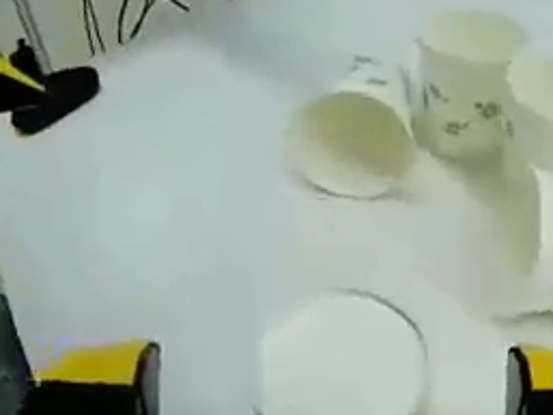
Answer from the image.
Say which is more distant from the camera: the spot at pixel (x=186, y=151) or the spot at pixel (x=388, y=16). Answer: the spot at pixel (x=388, y=16)
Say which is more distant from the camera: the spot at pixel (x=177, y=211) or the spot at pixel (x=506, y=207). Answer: the spot at pixel (x=177, y=211)
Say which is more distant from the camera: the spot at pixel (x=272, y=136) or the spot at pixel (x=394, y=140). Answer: the spot at pixel (x=272, y=136)
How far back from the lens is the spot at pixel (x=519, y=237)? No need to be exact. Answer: roughly 0.23 m
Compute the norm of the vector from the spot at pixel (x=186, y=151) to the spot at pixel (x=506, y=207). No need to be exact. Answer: roughly 0.23 m
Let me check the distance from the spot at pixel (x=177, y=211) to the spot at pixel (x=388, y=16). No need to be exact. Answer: roughly 0.31 m
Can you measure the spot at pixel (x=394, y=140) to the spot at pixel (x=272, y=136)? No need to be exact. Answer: roughly 0.11 m
